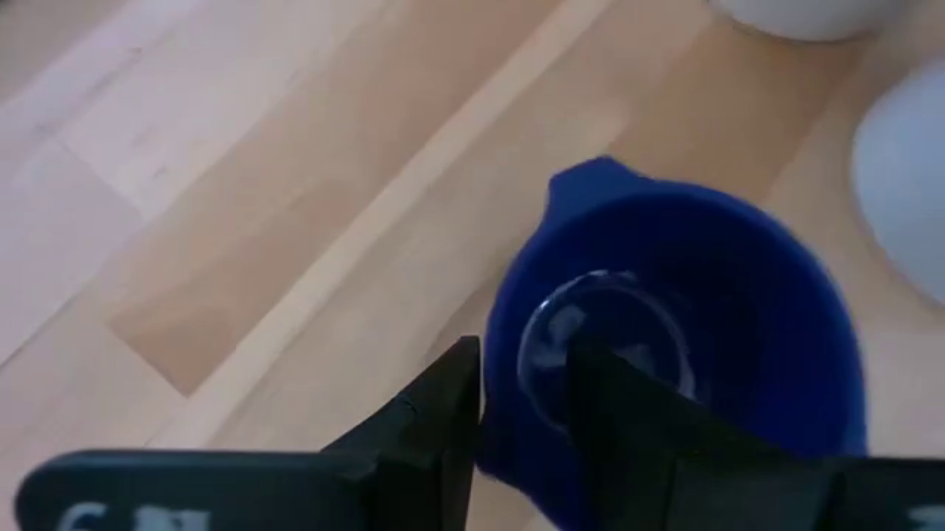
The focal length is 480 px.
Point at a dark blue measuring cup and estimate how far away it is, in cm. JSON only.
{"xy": [657, 266], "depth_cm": 12.1}
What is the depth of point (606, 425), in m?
0.080
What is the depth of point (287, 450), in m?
0.126
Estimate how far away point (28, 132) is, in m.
0.148
